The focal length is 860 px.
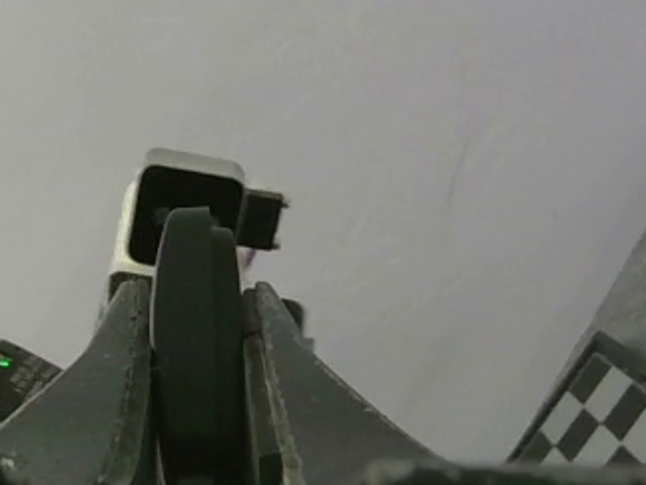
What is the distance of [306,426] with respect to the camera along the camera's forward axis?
0.087 m

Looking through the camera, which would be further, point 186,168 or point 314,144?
point 314,144

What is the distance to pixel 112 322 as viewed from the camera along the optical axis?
0.120m

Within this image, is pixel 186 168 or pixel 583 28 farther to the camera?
pixel 583 28

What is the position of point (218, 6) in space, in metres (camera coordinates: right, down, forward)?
(-0.100, -0.222, 0.797)

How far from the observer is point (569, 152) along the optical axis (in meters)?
0.841

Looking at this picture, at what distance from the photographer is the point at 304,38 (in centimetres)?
80.8

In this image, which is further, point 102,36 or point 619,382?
point 102,36

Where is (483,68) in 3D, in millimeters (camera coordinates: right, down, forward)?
(147, -164, 830)

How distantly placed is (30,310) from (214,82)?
27.2cm

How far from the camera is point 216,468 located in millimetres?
107

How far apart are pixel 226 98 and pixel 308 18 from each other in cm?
10.8

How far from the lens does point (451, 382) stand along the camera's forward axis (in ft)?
2.713

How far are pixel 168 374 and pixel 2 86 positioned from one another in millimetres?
738

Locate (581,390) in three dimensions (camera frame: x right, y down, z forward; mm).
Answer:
(185, 107, 663)

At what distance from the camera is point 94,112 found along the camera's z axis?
2.568 ft

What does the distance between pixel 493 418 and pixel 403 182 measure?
23.3 centimetres

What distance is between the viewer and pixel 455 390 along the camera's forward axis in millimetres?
827

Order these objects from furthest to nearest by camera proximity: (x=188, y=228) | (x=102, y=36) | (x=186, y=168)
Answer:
(x=102, y=36) > (x=186, y=168) > (x=188, y=228)

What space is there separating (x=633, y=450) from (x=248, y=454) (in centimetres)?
50.7

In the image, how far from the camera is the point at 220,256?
12.1 cm

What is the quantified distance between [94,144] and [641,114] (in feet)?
1.688

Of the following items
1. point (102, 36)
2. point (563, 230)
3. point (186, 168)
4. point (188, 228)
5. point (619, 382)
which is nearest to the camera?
point (188, 228)
